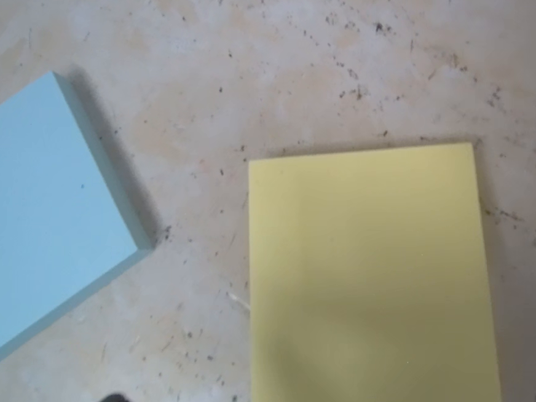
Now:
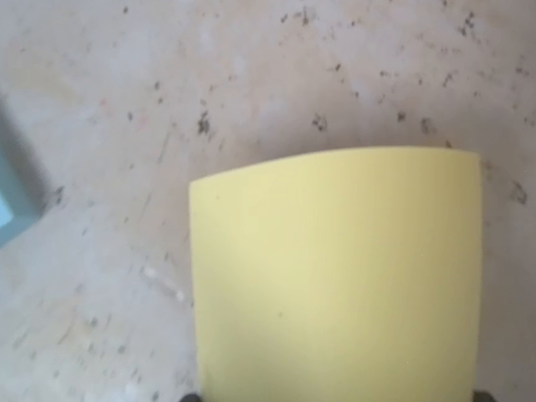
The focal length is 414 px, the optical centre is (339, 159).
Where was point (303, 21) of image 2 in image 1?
[357, 97]
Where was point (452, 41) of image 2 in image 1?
[482, 111]
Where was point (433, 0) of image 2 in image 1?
[465, 77]
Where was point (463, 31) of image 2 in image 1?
[491, 102]
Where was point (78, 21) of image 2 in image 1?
[186, 99]
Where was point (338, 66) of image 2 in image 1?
[385, 132]
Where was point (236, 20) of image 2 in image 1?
[304, 96]
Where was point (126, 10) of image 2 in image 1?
[221, 90]
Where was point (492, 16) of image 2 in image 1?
[516, 90]
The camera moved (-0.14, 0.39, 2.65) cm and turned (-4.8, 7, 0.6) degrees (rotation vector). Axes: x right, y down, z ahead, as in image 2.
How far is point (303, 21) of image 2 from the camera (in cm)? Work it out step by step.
In image 1: (357, 97)
Lens distortion: small, but non-square pixels can throw off triangulation
Depth by eye ≈ 11.9 cm
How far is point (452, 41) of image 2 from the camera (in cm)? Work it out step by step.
In image 1: (482, 111)
Lens distortion: small, but non-square pixels can throw off triangulation
Depth by eye ≈ 11.9 cm
